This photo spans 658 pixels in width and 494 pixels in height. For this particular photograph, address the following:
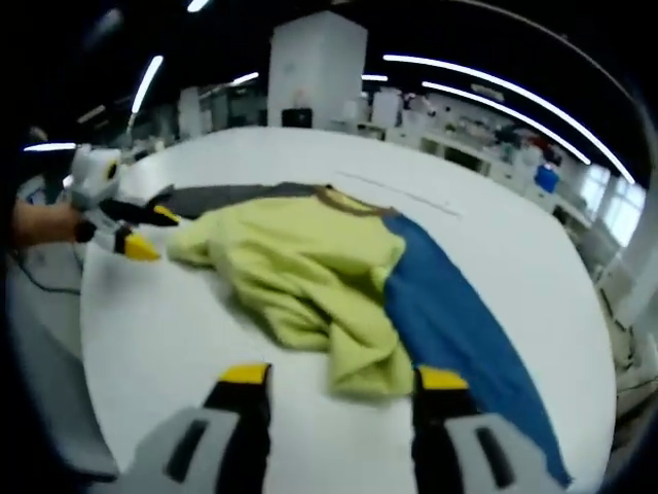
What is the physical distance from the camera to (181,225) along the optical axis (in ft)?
0.90

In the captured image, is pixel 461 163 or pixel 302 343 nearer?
pixel 302 343

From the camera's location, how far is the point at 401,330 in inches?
5.80

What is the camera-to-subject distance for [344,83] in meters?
2.24

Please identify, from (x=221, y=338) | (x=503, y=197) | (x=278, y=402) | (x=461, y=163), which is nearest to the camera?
(x=278, y=402)

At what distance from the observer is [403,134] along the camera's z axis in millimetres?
1917

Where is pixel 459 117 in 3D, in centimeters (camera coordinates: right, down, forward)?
(298.1, -363.9, 376.5)

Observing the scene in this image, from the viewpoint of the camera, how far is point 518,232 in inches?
13.04

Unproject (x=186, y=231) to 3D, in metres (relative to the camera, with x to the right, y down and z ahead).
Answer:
(-0.203, -0.047, 0.237)

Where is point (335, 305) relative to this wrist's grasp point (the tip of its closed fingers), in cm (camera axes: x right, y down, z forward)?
(-1.3, -2.7, 2.9)

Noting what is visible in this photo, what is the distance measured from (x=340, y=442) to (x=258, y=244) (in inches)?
6.54

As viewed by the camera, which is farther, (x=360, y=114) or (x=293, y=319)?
(x=360, y=114)

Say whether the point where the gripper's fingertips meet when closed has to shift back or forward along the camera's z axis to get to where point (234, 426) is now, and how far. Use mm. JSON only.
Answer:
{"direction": "back", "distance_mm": 75}

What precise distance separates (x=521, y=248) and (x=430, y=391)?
1.206ft

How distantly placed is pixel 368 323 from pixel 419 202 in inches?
11.73

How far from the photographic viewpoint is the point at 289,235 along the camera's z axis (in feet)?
0.67

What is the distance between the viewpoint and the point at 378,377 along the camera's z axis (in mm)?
133

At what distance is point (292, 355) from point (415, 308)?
0.335ft

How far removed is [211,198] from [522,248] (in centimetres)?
58.3

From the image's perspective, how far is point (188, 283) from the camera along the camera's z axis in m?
0.19

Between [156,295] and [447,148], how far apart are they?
333.4cm

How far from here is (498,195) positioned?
49.1cm

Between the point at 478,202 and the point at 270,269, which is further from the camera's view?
the point at 478,202

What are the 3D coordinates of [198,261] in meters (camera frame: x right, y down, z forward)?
(-0.158, -0.005, 0.210)

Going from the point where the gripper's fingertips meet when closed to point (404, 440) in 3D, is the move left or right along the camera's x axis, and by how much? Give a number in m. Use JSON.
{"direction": "right", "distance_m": 0.033}

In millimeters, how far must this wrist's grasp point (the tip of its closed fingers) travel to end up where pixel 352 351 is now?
8

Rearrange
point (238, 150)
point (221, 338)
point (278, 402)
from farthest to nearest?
1. point (238, 150)
2. point (221, 338)
3. point (278, 402)
